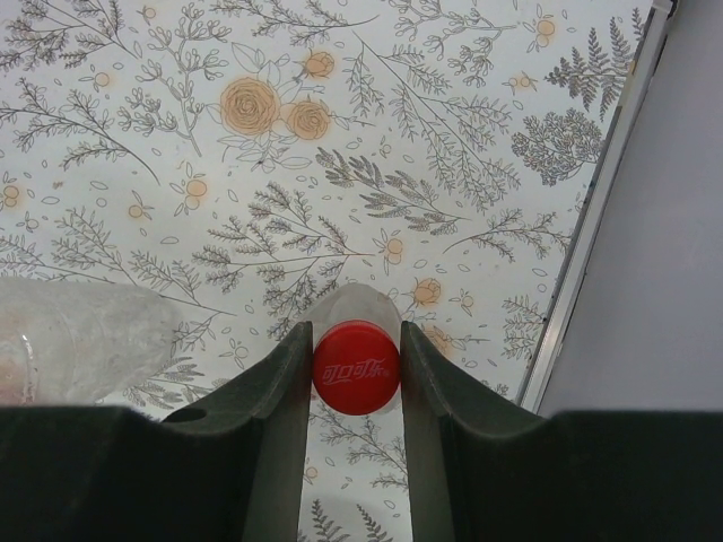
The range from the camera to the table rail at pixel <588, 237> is 33 centimetres.
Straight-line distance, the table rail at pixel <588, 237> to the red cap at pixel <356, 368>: 26 centimetres.
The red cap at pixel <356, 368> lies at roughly 14 centimetres from the camera.
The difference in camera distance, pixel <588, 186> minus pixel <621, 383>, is 5 centimetres.
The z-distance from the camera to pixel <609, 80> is 32 centimetres.
